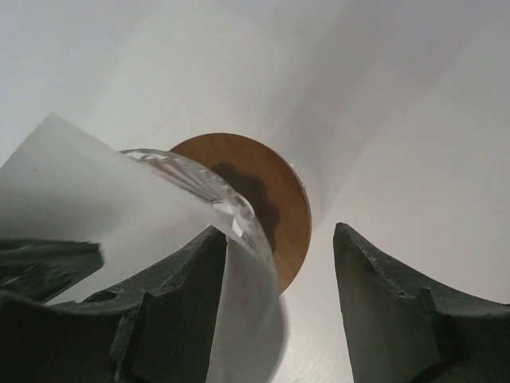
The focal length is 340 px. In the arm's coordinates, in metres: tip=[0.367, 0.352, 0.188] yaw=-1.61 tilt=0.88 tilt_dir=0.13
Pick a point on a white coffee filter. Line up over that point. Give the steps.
White coffee filter: at (63, 183)
Going straight down, the gripper lands at: (292, 222)
Offset right in the image: about -0.061 m
Offset up in the image: about 0.021 m
Image right, in the arm's axes = (cos(yaw), sin(yaw)) = (cos(-1.61), sin(-1.61)) = (-0.039, -0.999)
Image up, in the arm's axes = (-sin(yaw), cos(yaw)) = (0.999, -0.039)
Move = offset right * image right + offset up * image up = -0.061 * (-0.039, -0.999) + 0.021 * (0.999, -0.039) = (0.023, 0.060) m
New position = tip + move = (0.367, 0.352) + (0.023, 0.060) = (0.390, 0.412) m
Distance to move = sqrt(0.023^2 + 0.060^2) = 0.064 m
Lined up already (within 0.02 m)? 0.064 >= 0.02, so no
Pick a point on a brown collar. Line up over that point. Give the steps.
Brown collar: at (280, 187)
Going straight down, the gripper lands at: (292, 222)
Offset right in the image: about -0.006 m
Offset up in the image: about 0.018 m
Image right, in the arm's axes = (cos(yaw), sin(yaw)) = (cos(-1.61), sin(-1.61)) = (-0.039, -0.999)
Image up, in the arm's axes = (-sin(yaw), cos(yaw)) = (0.999, -0.039)
Move = offset right * image right + offset up * image up = -0.006 * (-0.039, -0.999) + 0.018 * (0.999, -0.039) = (0.018, 0.005) m
New position = tip + move = (0.367, 0.352) + (0.018, 0.005) = (0.385, 0.357) m
Distance to move = sqrt(0.018^2 + 0.005^2) = 0.019 m
Lined up already (within 0.02 m)? 0.019 < 0.02, so yes
